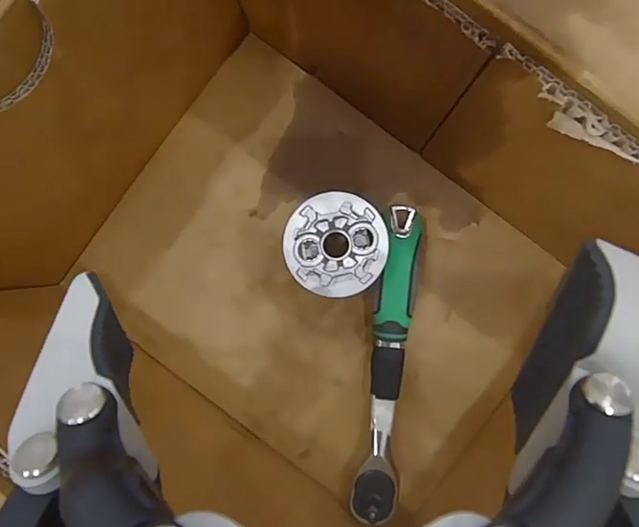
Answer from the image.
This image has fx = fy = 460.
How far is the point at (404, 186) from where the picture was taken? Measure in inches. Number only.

12

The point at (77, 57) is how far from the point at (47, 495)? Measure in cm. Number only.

19

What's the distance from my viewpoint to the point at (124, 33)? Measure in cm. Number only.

22

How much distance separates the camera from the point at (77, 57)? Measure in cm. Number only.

20

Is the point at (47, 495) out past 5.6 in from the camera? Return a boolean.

False

